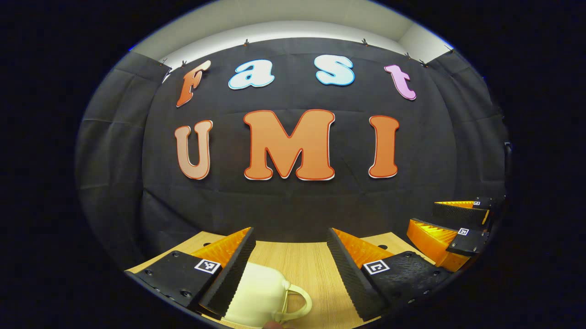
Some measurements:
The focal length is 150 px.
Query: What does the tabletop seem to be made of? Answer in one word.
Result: Wood
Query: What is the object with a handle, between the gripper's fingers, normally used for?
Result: It is normally used for drinking hot drinks such as tea or coffee.
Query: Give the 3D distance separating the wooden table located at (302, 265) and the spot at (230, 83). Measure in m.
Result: 1.035 m
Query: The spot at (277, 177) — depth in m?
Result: 0.616 m
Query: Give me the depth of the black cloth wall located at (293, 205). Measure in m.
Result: 0.630 m
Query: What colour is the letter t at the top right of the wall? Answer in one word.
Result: Pink
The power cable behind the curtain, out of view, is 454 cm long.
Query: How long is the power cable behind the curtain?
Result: The power cable behind the curtain is 454 cm long.
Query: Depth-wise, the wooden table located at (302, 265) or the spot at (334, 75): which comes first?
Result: the wooden table located at (302, 265)
